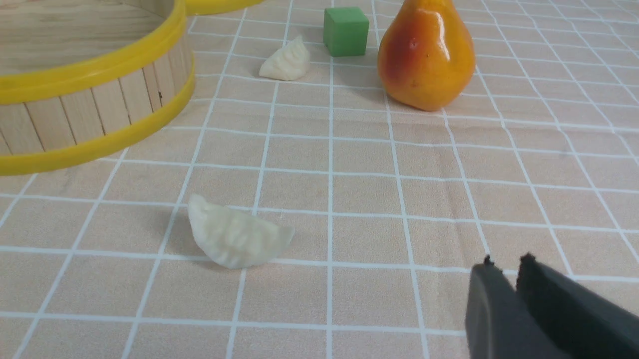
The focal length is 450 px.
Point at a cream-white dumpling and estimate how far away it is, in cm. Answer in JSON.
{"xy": [238, 238], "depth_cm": 25.4}
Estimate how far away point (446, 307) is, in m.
0.253
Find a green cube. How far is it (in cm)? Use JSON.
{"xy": [347, 24], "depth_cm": 43.6}
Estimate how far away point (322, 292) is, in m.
0.254
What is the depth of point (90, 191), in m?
0.297
